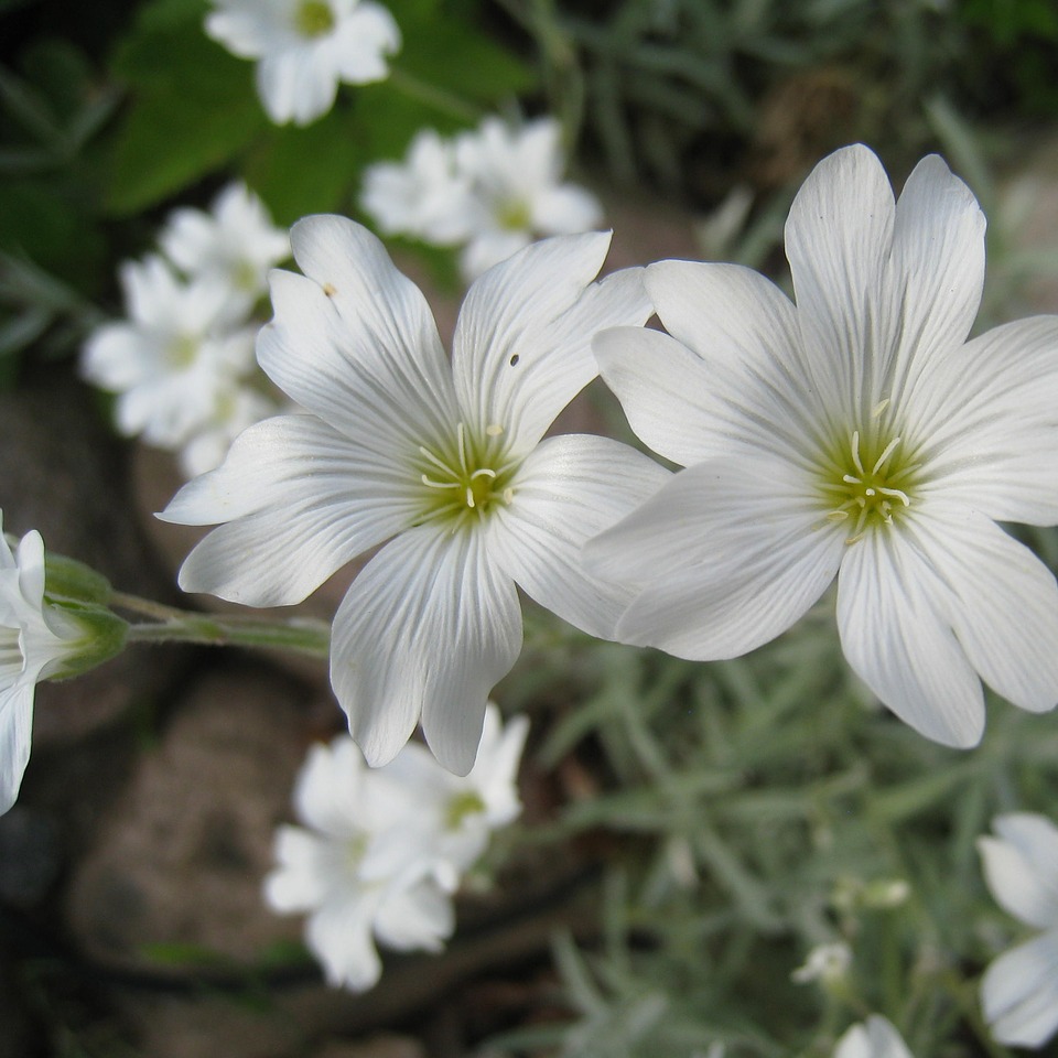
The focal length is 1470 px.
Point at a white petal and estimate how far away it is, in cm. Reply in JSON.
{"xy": [844, 273], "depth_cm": 6.8}
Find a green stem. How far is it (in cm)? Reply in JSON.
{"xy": [236, 633], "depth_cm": 7.1}
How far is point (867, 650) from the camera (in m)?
0.07
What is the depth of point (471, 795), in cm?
9.9
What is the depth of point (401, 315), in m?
0.07
